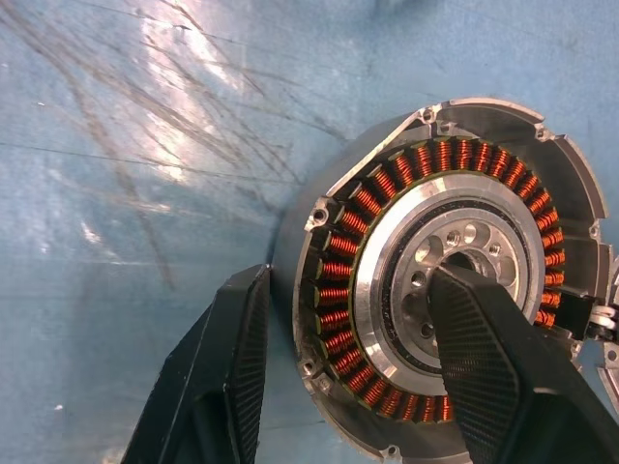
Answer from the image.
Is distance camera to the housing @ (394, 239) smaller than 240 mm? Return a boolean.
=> true
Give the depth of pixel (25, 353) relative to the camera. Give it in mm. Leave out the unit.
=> 90
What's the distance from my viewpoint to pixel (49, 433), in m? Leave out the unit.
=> 0.091
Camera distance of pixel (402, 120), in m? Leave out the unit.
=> 0.098
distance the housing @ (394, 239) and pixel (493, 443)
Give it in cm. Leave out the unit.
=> 4.6
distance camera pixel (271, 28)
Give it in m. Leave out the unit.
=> 0.110
